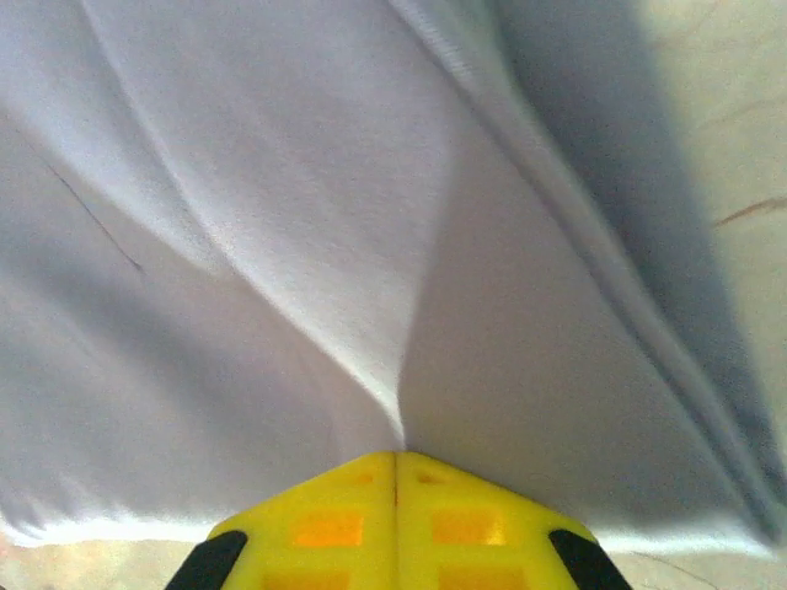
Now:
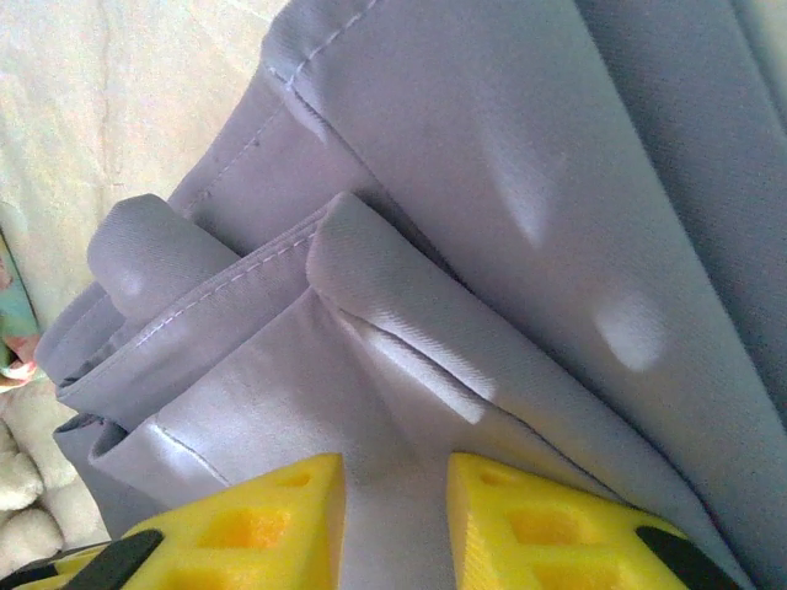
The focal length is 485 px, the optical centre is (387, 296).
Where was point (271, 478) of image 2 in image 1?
on the gripper
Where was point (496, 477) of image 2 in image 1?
on the gripper
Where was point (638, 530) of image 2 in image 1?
on the gripper
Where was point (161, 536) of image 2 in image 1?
on the gripper
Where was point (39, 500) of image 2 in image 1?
out of view
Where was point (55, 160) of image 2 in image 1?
out of view
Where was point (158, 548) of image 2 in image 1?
on the gripper
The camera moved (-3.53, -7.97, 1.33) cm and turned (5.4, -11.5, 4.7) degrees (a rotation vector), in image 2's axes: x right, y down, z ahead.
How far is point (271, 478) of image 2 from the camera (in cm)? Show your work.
Match in image 1: it moves with the camera, so can't triangulate
Estimated depth ~ 7.9 cm
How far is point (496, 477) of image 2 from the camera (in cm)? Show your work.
Match in image 1: it moves with the camera, so can't triangulate
Estimated depth ~ 7.8 cm
